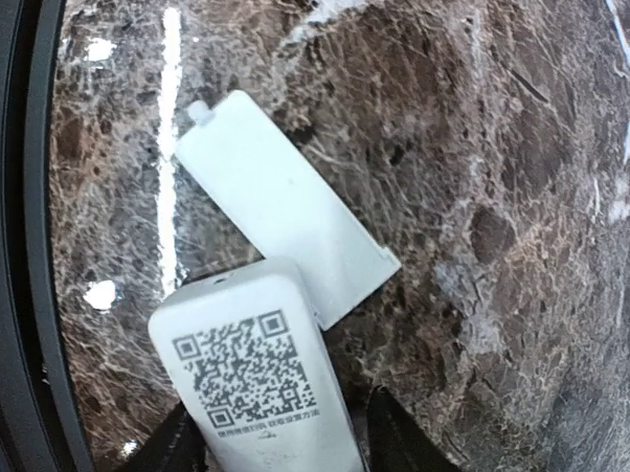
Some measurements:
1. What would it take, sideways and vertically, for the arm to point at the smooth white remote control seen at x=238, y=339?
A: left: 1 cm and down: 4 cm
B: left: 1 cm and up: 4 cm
B
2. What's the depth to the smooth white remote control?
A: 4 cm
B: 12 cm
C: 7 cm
C
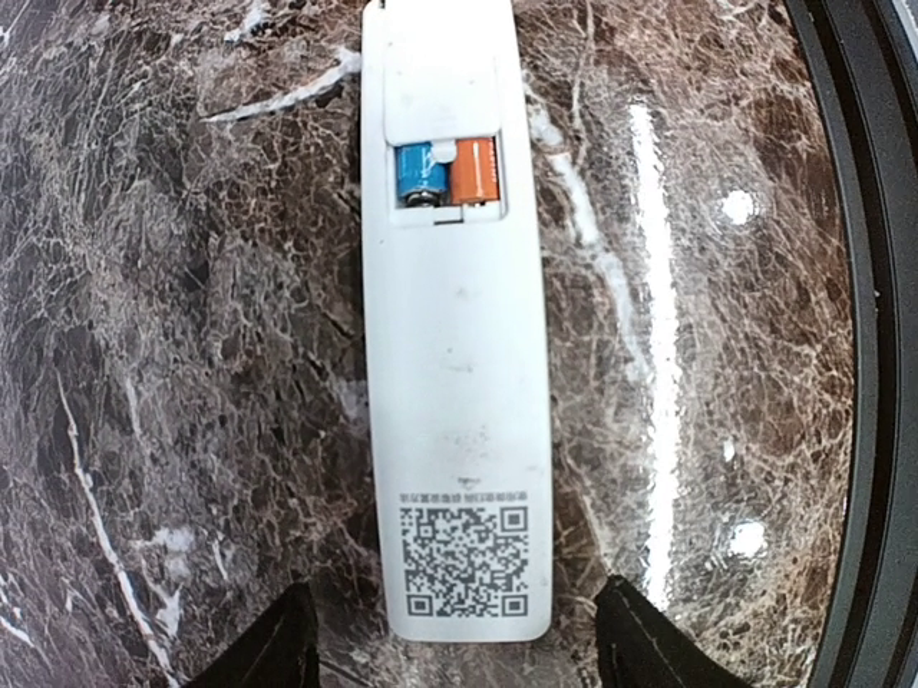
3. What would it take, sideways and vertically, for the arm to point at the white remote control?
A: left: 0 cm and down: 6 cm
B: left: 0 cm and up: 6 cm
B
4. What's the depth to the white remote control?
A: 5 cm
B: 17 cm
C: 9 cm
C
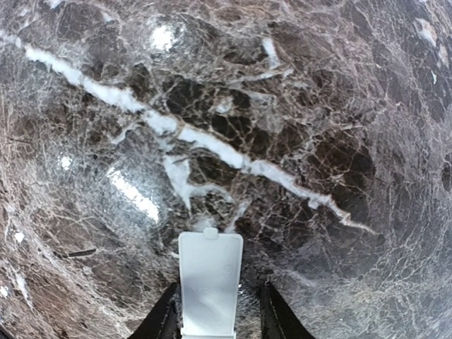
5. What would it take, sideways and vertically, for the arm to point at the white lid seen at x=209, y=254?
Left: 0 cm and up: 2 cm
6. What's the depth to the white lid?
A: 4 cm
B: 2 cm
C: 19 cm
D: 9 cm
D
